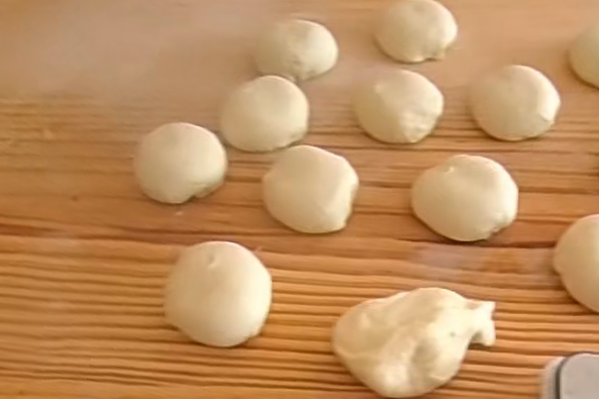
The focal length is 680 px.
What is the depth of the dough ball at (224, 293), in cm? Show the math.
Endpoints: (164, 293), (272, 293)
True size ≈ 6.9 cm
Size in the image = 272 - 164 = 108 px
Depth = focal length · true size / size in the image = 680 · 6.9 / 108 = 43.4 cm
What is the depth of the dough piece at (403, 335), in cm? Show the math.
Endpoints: (332, 347), (495, 309)
True size ≈ 9.9 cm
Size in the image = √((495 - 332)² + (347 - 309)²) = 167 px
Depth = focal length · true size / size in the image = 680 · 9.9 / 167 = 40.3 cm
